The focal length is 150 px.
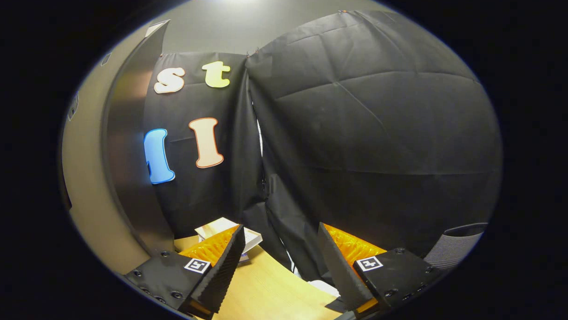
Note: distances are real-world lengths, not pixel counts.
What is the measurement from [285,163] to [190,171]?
499 millimetres

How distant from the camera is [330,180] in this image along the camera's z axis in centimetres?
56.5

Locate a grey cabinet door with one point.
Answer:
(126, 148)

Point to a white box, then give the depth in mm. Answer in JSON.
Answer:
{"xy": [249, 238], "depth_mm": 456}

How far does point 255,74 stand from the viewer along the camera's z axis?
0.782 m

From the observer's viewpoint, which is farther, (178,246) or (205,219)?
(205,219)

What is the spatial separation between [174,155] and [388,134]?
0.889 meters

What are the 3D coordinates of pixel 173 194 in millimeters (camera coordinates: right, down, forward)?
(-546, 186, 565)

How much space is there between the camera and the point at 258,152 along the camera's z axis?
874 millimetres

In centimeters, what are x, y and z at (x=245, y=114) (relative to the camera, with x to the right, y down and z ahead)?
(-24.0, -32.8, 87.0)

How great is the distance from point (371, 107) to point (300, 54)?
43.8 centimetres

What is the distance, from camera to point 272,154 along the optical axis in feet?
2.688

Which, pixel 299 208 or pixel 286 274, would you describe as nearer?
pixel 286 274

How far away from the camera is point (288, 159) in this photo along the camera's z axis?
2.367 feet

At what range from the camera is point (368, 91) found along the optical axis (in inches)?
14.82

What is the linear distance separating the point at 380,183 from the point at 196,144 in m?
0.839

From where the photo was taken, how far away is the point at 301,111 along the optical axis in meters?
0.584

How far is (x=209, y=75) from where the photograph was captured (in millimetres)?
703

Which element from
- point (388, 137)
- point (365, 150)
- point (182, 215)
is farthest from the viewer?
point (182, 215)
